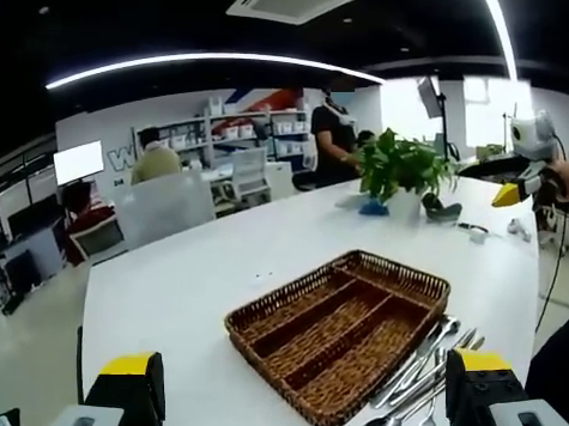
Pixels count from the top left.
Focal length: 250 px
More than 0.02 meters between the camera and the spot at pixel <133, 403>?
Yes.

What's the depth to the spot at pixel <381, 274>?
0.52 meters.

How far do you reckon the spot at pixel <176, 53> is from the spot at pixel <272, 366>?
4.61 meters.

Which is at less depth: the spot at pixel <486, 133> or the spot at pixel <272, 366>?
The spot at pixel <272, 366>.

